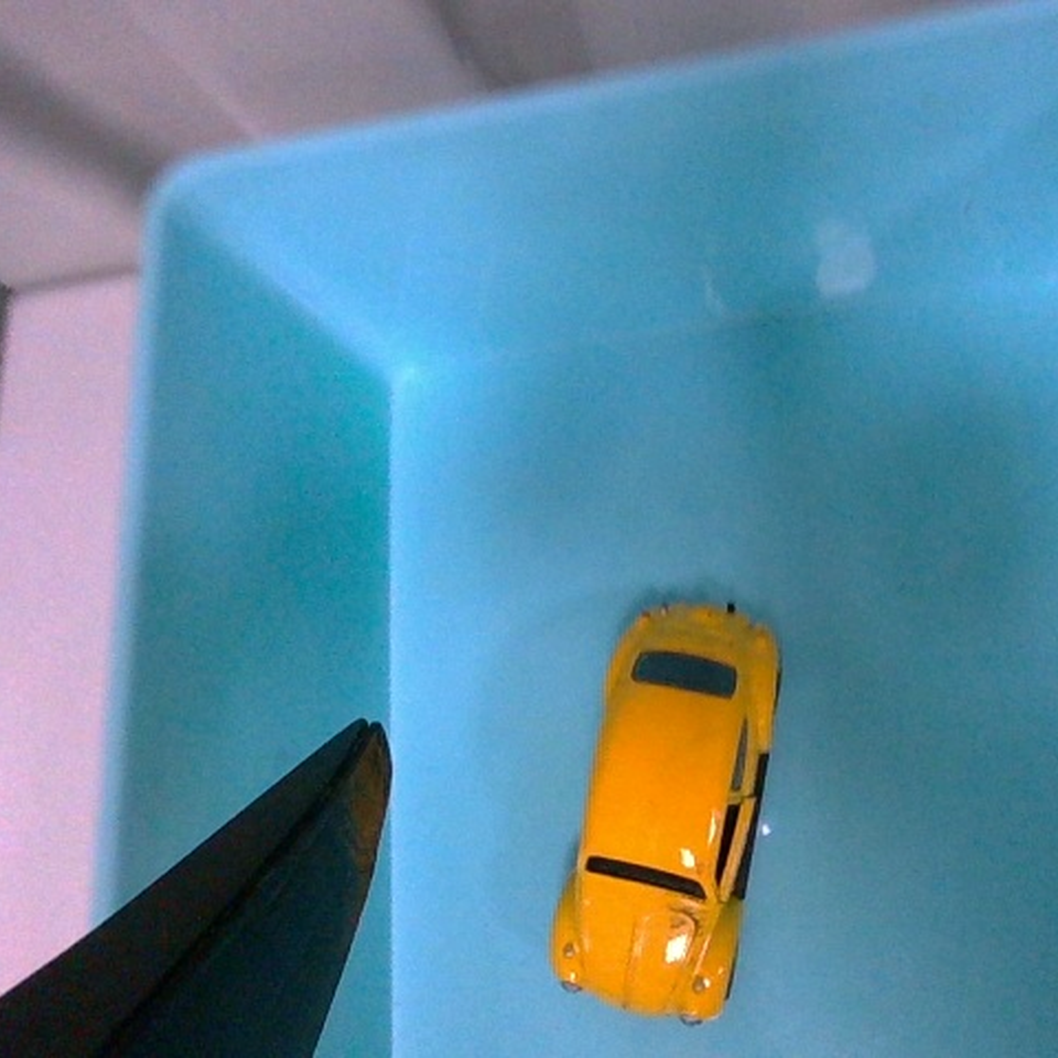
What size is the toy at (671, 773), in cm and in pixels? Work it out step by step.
Actual size ~ 9.8 cm
Edges: (632, 1013), (700, 604)
Size in pixels = sqrt((700 - 632)**2 + (1013 - 604)**2) = 415 px
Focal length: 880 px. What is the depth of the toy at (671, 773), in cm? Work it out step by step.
Depth = focal length * actual size / size in pixels = 880 * 9.8 / 415 = 20.8 cm
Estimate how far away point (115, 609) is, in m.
0.17
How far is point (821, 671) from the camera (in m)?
0.24
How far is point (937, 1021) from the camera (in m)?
0.22
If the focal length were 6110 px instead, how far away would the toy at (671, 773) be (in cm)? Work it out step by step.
Depth = focal length * actual size / size in pixels = 6110 * 9.8 / 415 = 144.3 cm
